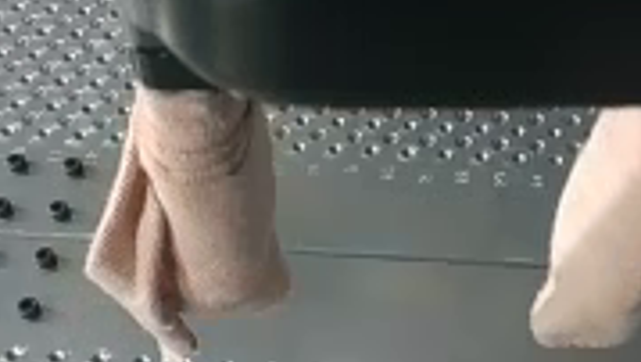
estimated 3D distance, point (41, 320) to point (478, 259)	0.217 meters.
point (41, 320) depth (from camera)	0.531 meters.
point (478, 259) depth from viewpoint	0.548 meters.
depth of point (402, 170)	0.590 meters.
